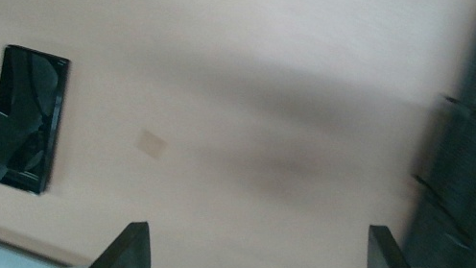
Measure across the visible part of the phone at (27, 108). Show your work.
Real size ≈ 15.9 cm
Opposite edges: (14, 187), (38, 51)
Apparent size = √((38 − 14)² + (187 − 51)²) = 138 px
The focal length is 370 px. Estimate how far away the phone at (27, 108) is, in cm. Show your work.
Distance from the camera = focal length × real size / apparent size = 370 × 15.9 / 138 = 42.6 cm
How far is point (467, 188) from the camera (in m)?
0.290
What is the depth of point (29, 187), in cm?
42.0
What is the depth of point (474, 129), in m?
0.305
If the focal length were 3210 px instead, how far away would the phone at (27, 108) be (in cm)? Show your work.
Distance from the camera = focal length × real size / apparent size = 3210 × 15.9 / 138 = 369.8 cm
